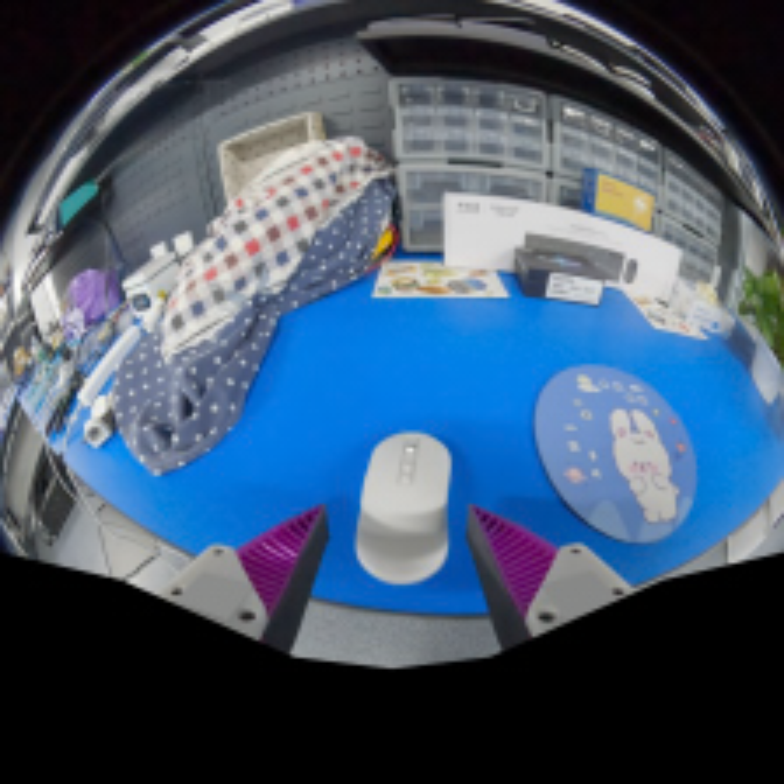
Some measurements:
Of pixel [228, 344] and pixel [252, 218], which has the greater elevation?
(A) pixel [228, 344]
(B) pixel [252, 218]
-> B
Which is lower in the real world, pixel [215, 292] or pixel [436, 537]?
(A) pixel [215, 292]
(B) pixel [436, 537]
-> B
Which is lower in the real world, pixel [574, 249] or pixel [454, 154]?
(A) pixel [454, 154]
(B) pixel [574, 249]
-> B
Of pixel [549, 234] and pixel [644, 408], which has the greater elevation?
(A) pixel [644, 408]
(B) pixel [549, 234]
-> B
